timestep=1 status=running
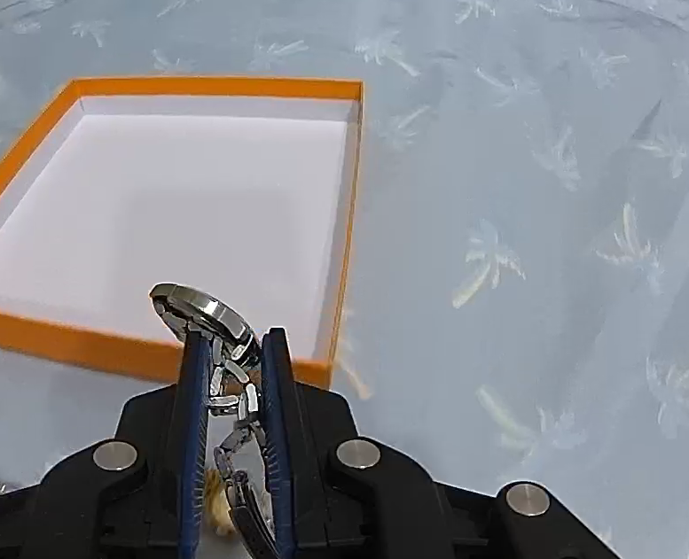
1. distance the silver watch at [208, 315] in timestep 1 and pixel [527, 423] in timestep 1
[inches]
~6.1 in.
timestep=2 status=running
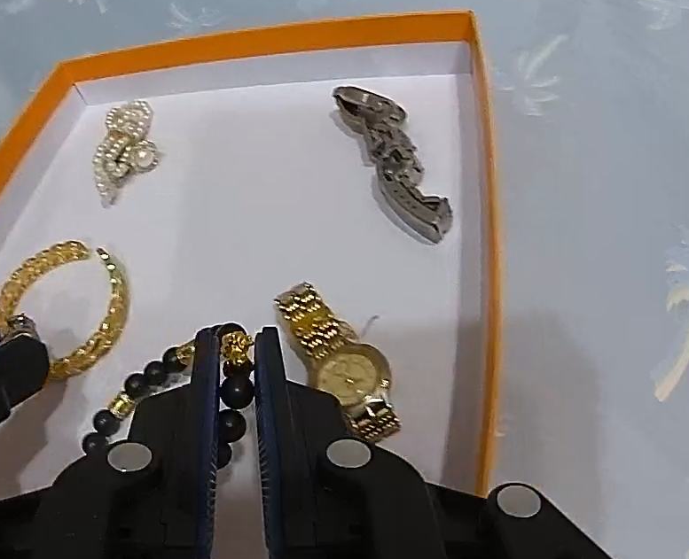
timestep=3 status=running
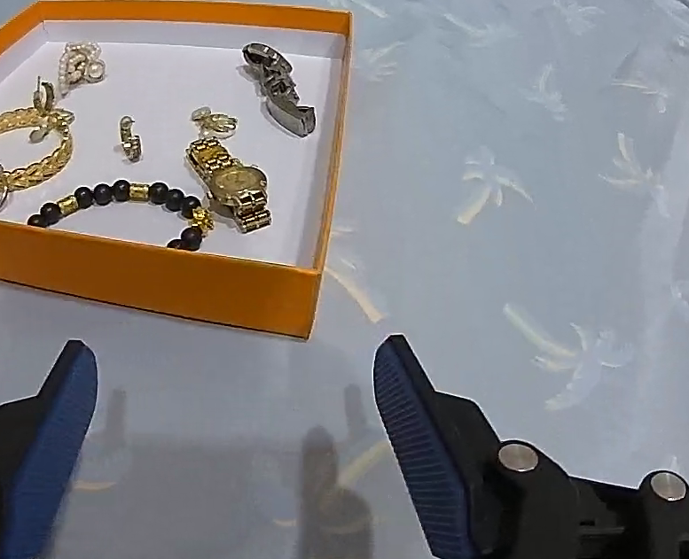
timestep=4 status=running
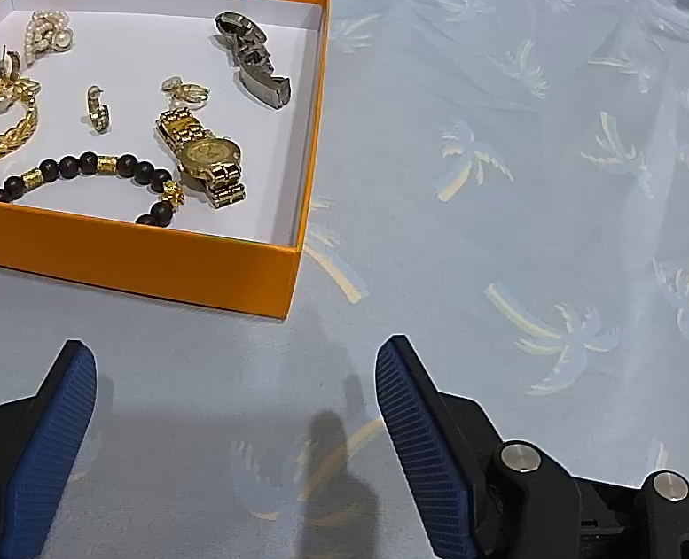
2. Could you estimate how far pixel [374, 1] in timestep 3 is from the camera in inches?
~14.2 in.
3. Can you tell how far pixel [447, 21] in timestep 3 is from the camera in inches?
~14.0 in.
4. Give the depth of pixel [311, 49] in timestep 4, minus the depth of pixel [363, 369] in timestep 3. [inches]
4.2 in.
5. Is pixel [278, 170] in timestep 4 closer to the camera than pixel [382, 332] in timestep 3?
No.
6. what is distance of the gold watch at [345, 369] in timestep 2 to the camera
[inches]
~5.9 in.
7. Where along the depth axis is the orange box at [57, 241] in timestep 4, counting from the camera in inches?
~5.7 in.
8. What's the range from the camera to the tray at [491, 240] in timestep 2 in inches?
~5.9 in.
